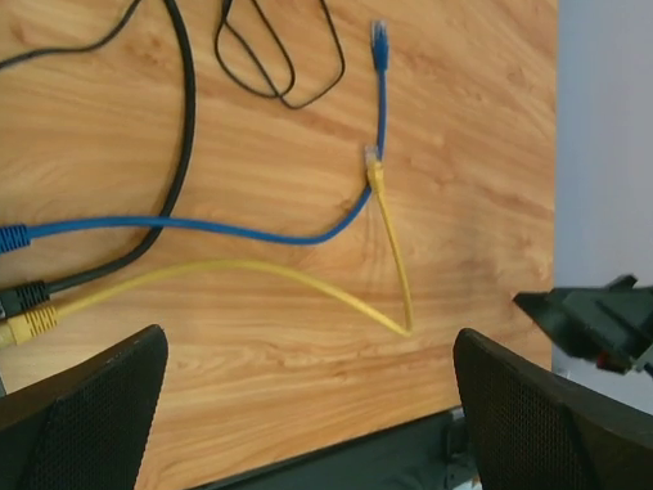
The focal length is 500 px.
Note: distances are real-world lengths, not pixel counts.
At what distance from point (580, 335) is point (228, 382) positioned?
33.4 centimetres

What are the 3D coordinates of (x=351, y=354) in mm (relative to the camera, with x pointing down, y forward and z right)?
(96, 437, 22)

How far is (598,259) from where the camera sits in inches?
31.45

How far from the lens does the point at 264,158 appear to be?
0.368 metres

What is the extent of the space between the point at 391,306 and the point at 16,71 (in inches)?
13.81

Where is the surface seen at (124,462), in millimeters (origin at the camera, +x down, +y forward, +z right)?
(49, 110, -46)

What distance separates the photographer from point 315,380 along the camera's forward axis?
15.88 inches

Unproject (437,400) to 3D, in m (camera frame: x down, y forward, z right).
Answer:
(0.169, 0.541, 0.121)

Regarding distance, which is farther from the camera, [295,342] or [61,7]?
[295,342]

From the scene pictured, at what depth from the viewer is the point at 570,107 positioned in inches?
33.03

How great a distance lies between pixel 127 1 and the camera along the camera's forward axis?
0.964ft

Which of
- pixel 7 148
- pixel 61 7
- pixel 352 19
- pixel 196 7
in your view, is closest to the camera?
pixel 7 148

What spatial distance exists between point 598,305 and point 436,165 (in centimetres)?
22.1

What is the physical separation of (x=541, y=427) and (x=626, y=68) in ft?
2.853

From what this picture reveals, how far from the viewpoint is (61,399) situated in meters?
0.084

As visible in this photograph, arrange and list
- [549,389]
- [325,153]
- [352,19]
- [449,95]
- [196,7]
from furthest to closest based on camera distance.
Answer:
[449,95]
[352,19]
[325,153]
[196,7]
[549,389]

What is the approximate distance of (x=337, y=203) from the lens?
1.397 ft

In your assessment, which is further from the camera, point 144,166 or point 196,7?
point 196,7

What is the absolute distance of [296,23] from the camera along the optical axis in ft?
1.294

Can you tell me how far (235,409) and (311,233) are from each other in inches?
5.76

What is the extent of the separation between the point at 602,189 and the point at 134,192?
0.747 m

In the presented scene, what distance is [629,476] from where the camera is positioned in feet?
0.217

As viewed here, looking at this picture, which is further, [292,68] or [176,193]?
[292,68]
